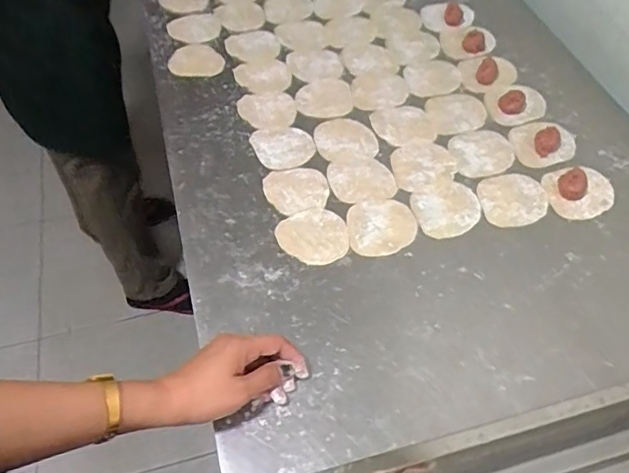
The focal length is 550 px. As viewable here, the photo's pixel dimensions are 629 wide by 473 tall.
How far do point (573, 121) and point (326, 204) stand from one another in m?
0.37

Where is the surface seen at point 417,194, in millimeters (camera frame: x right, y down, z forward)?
(121, -50, 646)

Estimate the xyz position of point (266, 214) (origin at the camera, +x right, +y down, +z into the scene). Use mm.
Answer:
(-55, -25, 629)

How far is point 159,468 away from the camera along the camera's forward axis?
1.19 m

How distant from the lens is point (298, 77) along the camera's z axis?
0.75 metres

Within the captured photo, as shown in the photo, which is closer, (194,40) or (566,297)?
(566,297)

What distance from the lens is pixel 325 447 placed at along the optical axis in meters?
0.48

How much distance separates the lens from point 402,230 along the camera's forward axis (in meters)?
0.61

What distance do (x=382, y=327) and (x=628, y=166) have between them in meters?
0.39

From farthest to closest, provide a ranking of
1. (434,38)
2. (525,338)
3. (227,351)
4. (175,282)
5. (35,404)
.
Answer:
(175,282), (434,38), (525,338), (227,351), (35,404)

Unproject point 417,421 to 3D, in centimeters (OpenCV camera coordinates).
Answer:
(9.2, 16.6, 49.2)

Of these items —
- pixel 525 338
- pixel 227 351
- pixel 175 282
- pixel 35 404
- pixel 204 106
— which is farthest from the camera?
pixel 175 282

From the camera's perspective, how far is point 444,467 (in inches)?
17.83

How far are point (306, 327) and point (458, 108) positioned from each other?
0.38m

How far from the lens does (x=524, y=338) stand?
0.55 m

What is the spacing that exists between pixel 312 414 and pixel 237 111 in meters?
0.40

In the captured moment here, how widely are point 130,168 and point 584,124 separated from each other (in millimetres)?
853

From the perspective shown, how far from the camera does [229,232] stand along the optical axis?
2.005 ft

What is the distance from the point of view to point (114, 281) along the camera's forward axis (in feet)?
4.58

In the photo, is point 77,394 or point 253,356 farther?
point 253,356

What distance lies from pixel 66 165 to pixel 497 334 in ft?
2.89

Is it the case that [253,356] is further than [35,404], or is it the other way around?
[253,356]

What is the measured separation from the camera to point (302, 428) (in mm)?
487
